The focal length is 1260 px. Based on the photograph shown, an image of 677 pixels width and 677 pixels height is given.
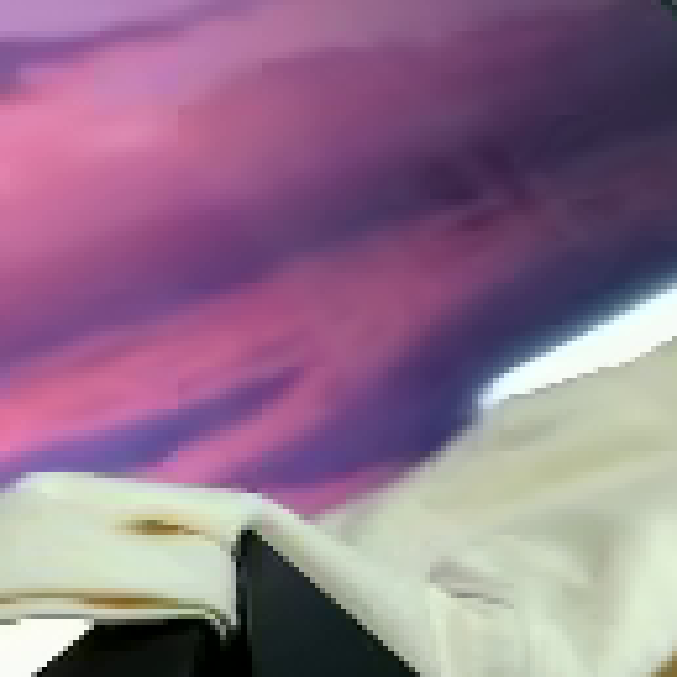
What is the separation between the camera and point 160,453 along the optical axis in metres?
0.666

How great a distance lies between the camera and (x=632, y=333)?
2.854ft

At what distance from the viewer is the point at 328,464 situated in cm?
70.8

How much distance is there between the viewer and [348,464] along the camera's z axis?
0.714 metres
